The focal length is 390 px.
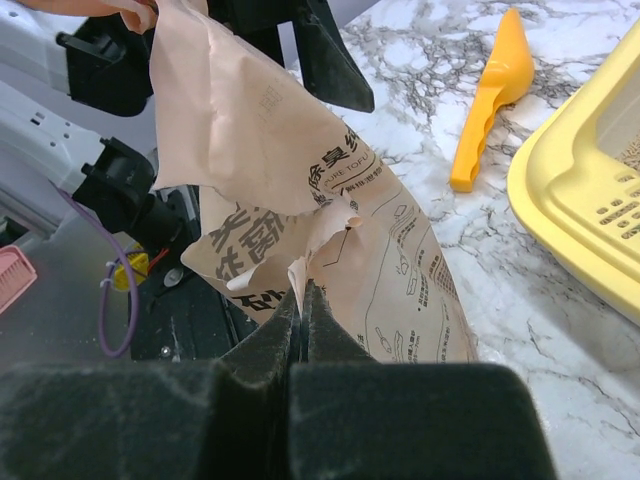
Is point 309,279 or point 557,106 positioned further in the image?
point 557,106

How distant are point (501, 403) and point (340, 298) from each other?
123 mm

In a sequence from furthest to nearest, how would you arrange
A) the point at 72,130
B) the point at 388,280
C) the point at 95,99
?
1. the point at 72,130
2. the point at 95,99
3. the point at 388,280

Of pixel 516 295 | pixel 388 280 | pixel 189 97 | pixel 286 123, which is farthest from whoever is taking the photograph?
pixel 516 295

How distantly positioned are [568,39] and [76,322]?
724 mm

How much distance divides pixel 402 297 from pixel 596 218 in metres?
0.130

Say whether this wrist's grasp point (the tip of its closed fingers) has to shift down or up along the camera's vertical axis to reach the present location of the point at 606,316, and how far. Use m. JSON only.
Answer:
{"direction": "down", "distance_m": 0.032}

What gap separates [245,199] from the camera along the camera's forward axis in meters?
0.132

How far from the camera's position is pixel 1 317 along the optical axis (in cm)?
64.4

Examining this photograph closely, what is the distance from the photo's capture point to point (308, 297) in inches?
5.06

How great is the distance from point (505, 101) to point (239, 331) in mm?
372

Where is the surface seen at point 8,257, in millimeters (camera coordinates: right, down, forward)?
(-572, 28, 706)

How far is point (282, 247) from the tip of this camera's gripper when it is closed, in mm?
24

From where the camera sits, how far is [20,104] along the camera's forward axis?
0.399 meters

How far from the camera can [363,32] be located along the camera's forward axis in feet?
2.224

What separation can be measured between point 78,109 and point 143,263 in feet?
1.126

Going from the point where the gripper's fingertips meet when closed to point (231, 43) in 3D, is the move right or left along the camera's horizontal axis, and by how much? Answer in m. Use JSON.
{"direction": "left", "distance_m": 0.024}

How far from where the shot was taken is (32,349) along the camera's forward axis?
0.553 metres

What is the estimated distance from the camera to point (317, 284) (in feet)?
0.508

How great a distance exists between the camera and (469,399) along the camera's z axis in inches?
1.27

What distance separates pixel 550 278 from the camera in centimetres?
30.3

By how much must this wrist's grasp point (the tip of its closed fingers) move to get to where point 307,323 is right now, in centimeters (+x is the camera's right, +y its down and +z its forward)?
(0.2, 0.2, -4.4)

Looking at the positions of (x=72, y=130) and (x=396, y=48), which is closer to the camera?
(x=72, y=130)

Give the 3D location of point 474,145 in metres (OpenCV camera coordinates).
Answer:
(0.148, -0.094, 0.382)

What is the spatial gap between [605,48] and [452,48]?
18.3 cm

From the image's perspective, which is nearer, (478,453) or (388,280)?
(478,453)

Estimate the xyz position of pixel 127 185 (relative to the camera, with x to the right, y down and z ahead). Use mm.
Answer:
(-227, -66, 454)
